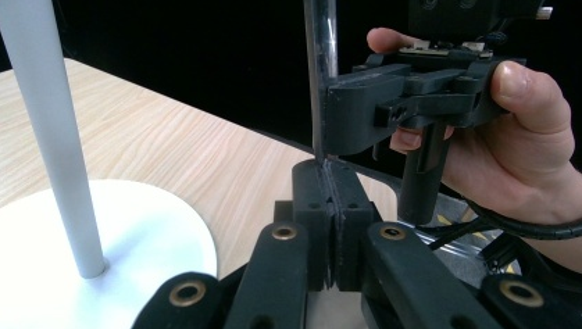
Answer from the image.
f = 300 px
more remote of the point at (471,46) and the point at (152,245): point at (152,245)
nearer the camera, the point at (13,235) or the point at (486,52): point at (486,52)
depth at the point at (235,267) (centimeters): 30.2
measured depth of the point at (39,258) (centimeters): 24.6
